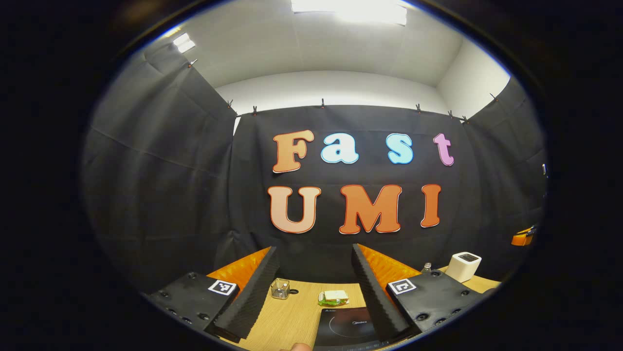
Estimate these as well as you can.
Measured in 3D, the distance from the spot at (187, 175) to the spot at (383, 245) is 41.8 inches.
Along the camera's viewing axis, the spot at (394, 233) is 27.8 inches out.
From where the picture was taken, the spot at (379, 203) is about 29.5 inches away.
The real-world distance between the spot at (302, 82) and the spot at (356, 67) is approximately 30.7 inches.
The camera depth at the spot at (302, 82) is 62.7 inches.
From the camera's viewpoint, the closer of the spot at (356, 67) and the spot at (383, 245) is the spot at (383, 245).
